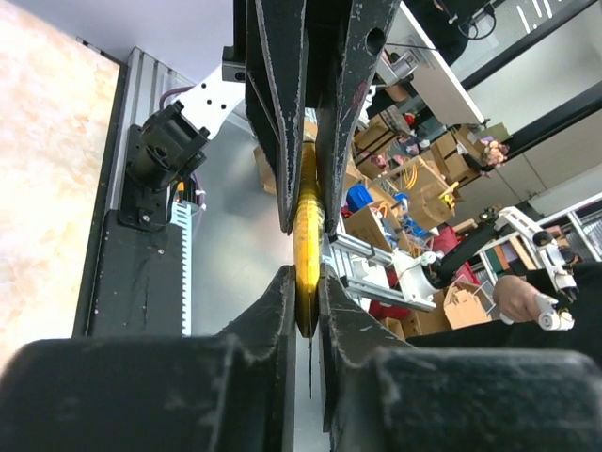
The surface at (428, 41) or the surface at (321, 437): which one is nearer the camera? the surface at (321, 437)
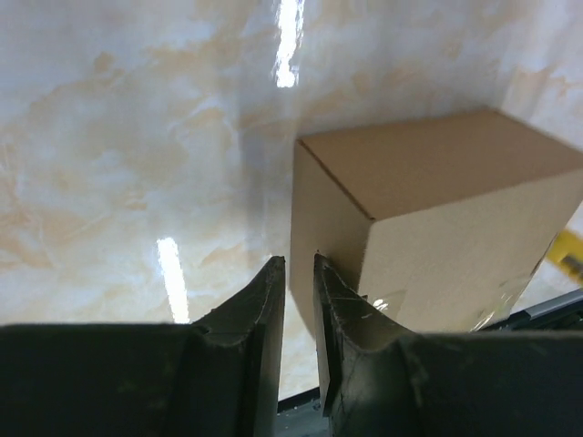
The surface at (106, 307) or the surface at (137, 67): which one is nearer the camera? the surface at (137, 67)
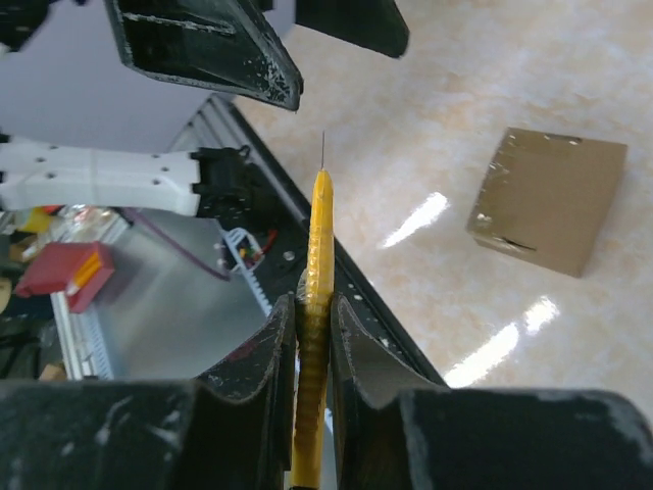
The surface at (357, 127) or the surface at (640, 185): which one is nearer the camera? the surface at (640, 185)
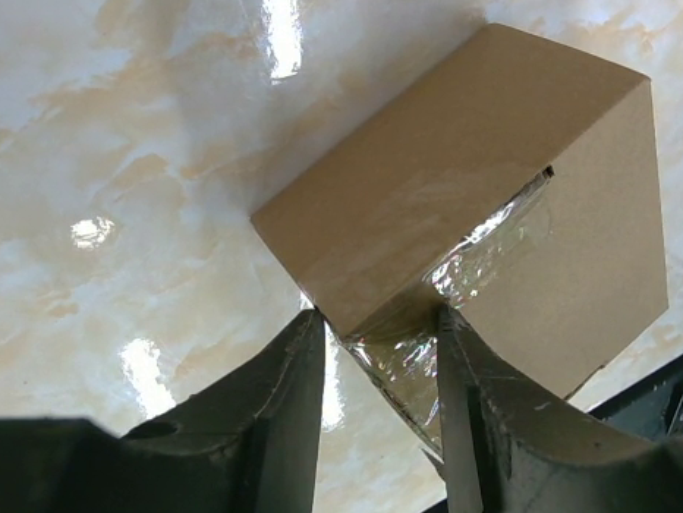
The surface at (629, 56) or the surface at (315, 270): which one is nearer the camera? the surface at (315, 270)
